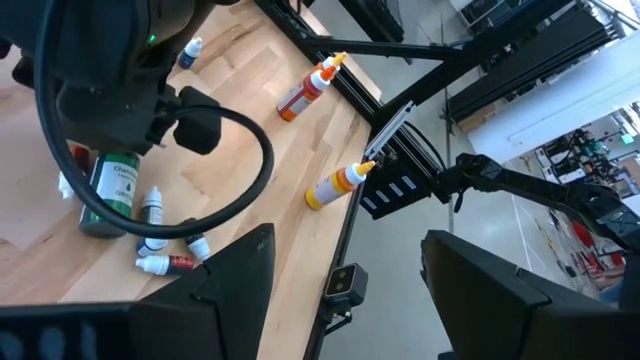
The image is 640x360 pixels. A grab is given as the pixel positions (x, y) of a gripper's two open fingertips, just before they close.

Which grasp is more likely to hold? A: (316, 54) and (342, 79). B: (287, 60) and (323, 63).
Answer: A

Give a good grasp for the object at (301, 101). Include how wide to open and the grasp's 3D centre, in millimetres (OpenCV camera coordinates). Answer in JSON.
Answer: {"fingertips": [[309, 61], [331, 83]], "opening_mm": 49, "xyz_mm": [-3, -173, 503]}

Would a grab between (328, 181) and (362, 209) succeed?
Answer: No

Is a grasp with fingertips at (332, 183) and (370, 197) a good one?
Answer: No

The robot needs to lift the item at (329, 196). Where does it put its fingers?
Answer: [[333, 166], [369, 184]]

